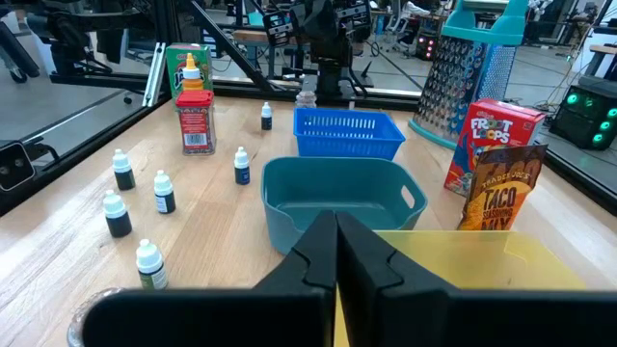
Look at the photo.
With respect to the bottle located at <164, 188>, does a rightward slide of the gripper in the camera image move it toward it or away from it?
Away from it
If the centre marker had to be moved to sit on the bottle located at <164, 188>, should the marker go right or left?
Left
